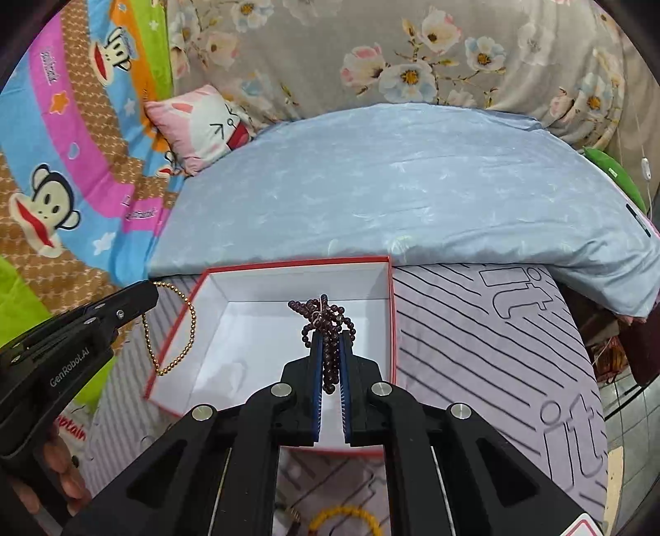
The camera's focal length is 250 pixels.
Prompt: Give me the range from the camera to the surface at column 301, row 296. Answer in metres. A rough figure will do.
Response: Looks like 0.31 m.

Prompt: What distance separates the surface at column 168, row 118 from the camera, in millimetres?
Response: Around 605 mm.

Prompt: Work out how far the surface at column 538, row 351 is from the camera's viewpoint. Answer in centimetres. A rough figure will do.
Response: Roughly 20 cm from the viewpoint.

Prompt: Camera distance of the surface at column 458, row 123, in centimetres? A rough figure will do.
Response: Depth: 66 cm.

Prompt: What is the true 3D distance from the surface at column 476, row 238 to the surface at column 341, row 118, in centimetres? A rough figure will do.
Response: The distance is about 76 cm.

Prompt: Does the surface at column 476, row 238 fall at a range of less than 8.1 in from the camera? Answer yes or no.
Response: no

